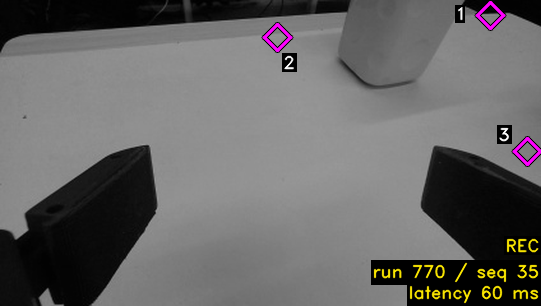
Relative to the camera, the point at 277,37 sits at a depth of 0.366 metres.
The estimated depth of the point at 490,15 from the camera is 0.487 metres.
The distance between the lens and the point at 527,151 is 0.260 metres.
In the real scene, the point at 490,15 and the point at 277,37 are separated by 0.409 metres, point to point.
